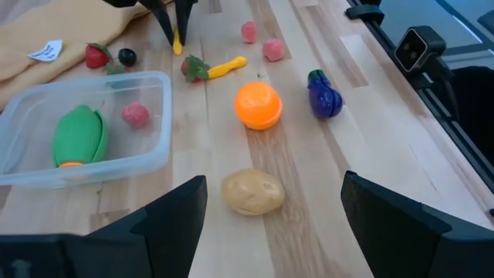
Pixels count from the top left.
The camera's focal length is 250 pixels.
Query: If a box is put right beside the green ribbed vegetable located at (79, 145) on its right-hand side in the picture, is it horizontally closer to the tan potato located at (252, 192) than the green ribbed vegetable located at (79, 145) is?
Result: yes
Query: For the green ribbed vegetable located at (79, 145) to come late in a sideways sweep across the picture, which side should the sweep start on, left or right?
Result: right
